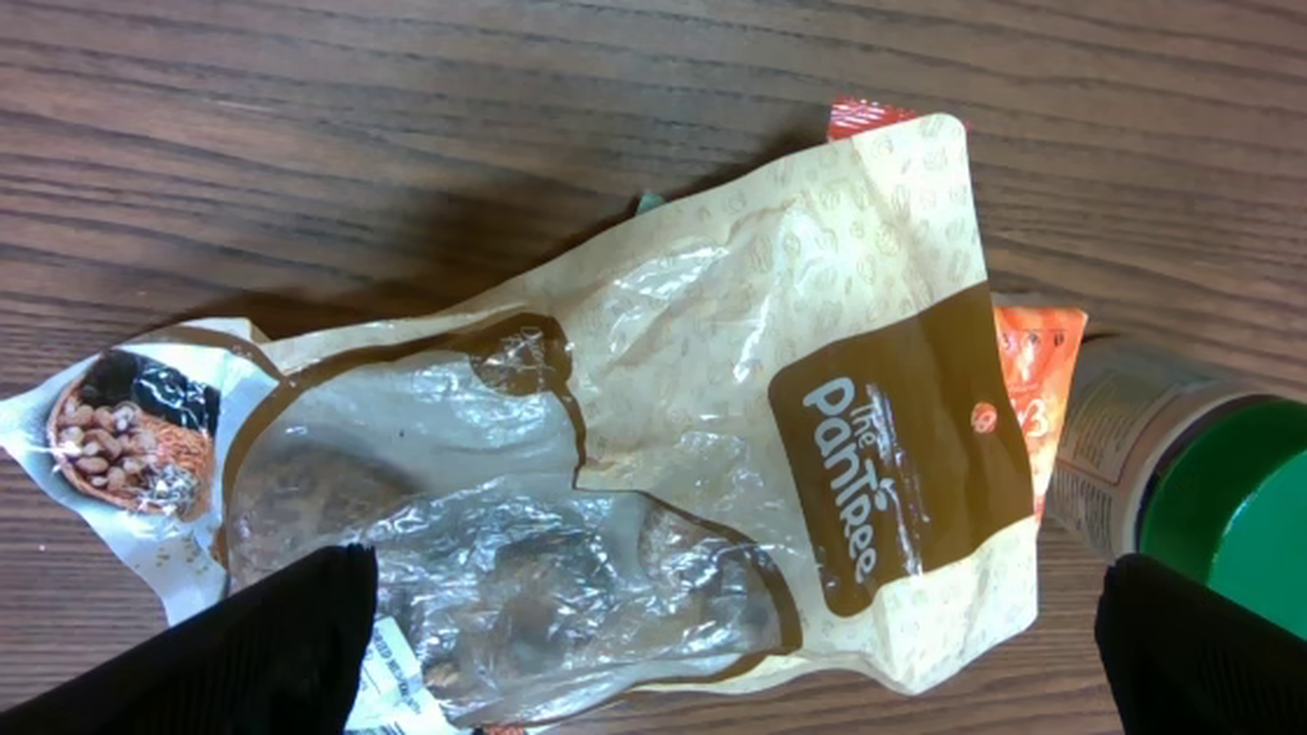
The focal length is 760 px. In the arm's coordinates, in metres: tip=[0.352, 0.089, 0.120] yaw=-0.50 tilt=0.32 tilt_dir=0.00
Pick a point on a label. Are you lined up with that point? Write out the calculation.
Label: pixel (899, 430)
Where the gripper would land: (643, 377)
Gap right in the picture ≈ 0.061 m
Gap up in the picture ≈ -0.018 m
Picture right, in the arm's axes = (cos(yaw), sin(yaw)) = (cos(-0.50), sin(-0.50)) = (0.878, -0.479)
Picture up, in the arm's axes = (-sin(yaw), cos(yaw)) = (0.479, 0.878)
Move = gap right × picture right + gap up × picture up = 0.061 × (0.878, -0.479) + (-0.018) × (0.479, 0.878) = (0.045, -0.045) m
New position = tip + move = (0.352, 0.089) + (0.045, -0.045) = (0.397, 0.044) m
Length of the move = √(0.045² + (-0.045)²) = 0.064 m
Lined up (within 0.02 m)? 0.064 ≥ 0.02, so no
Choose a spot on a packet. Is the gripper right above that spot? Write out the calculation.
Packet: pixel (666, 458)
Where the gripper would land: (643, 377)
Gap right in the picture ≈ 0.004 m
Gap up in the picture ≈ -0.020 m
Picture right, in the arm's axes = (cos(yaw), sin(yaw)) = (cos(-0.50), sin(-0.50)) = (0.878, -0.479)
Picture up, in the arm's axes = (-sin(yaw), cos(yaw)) = (0.479, 0.878)
Move = gap right × picture right + gap up × picture up = 0.004 × (0.878, -0.479) + (-0.020) × (0.479, 0.878) = (-0.006, -0.019) m
New position = tip + move = (0.352, 0.089) + (-0.006, -0.019) = (0.346, 0.070) m
Length of the move = √((-0.006)² + (-0.019)²) = 0.01992 m
Lined up (within 0.02 m)? 0.01992 < 0.02, so yes
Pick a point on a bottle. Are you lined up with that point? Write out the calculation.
Bottle: pixel (1217, 479)
Where the gripper would land: (643, 377)
Gap right in the picture ≈ 0.134 m
Gap up in the picture ≈ -0.028 m
Picture right, in the arm's axes = (cos(yaw), sin(yaw)) = (cos(-0.50), sin(-0.50)) = (0.878, -0.479)
Picture up, in the arm's axes = (-sin(yaw), cos(yaw)) = (0.479, 0.878)
Move = gap right × picture right + gap up × picture up = 0.134 × (0.878, -0.479) + (-0.028) × (0.479, 0.878) = (0.104, -0.089) m
New position = tip + move = (0.352, 0.089) + (0.104, -0.089) = (0.456, 0.000) m
Length of the move = √(0.104² + (-0.089)²) = 0.137 m
Lined up (within 0.02 m)? 0.137 ≥ 0.02, so no
